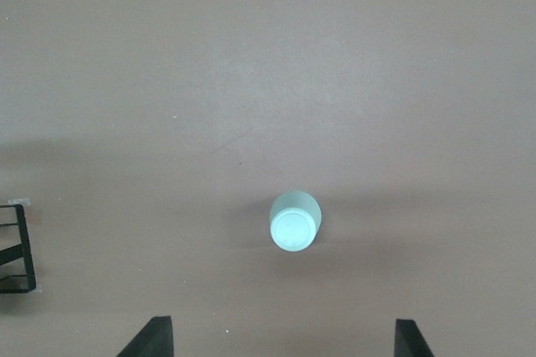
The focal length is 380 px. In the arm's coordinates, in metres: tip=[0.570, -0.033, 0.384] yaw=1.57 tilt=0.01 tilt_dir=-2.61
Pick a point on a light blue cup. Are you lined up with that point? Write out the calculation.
Light blue cup: pixel (296, 211)
Going straight down, the gripper lands at: (302, 212)
Offset right in the image ~ -0.008 m
Offset up in the image ~ 0.001 m
Image right, in the arm's axes = (cos(yaw), sin(yaw)) = (cos(1.57), sin(1.57)) = (0.001, 1.000)
Image up, in the arm's axes = (-sin(yaw), cos(yaw)) = (-1.000, 0.001)
Move = offset right * image right + offset up * image up = -0.008 * (0.001, 1.000) + 0.001 * (-1.000, 0.001) = (-0.001, -0.008) m
Goal = tip + move = (0.570, -0.033) + (-0.001, -0.008) = (0.569, -0.041) m
Length of the move = sqrt((-0.001)**2 + (-0.008)**2) = 0.008 m
Lined up (within 0.02 m)? 0.008 < 0.02, so yes
